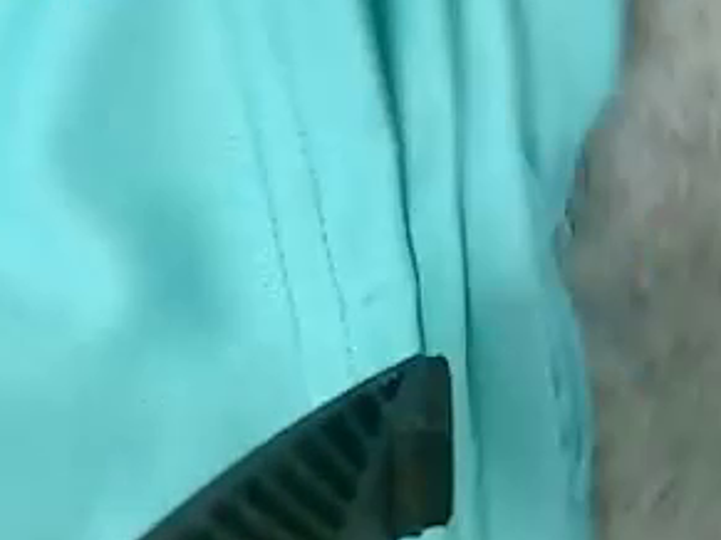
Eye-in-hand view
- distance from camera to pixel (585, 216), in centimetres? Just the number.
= 18.1
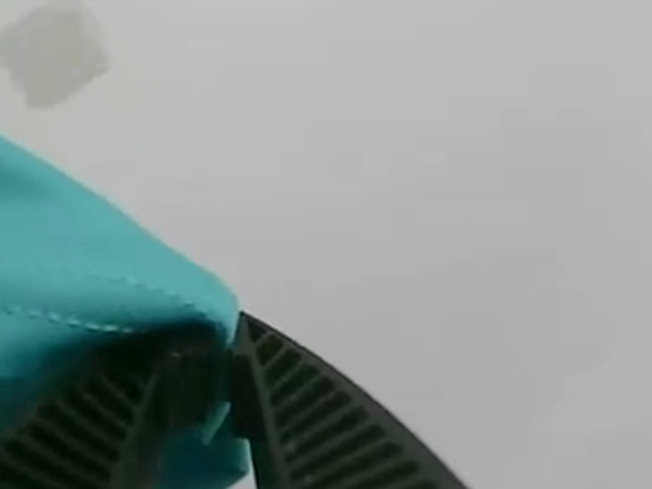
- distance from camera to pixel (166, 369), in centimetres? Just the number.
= 11.5
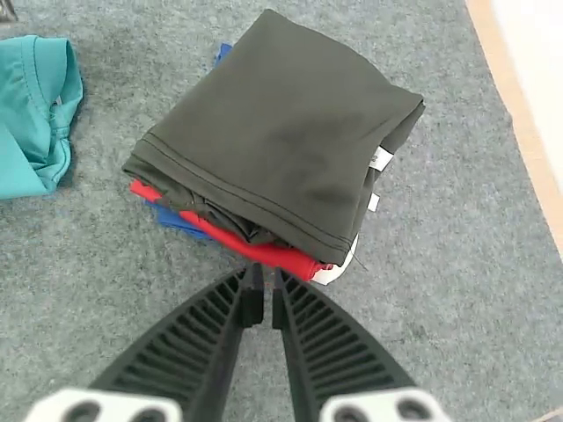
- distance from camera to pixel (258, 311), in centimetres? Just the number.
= 12.4
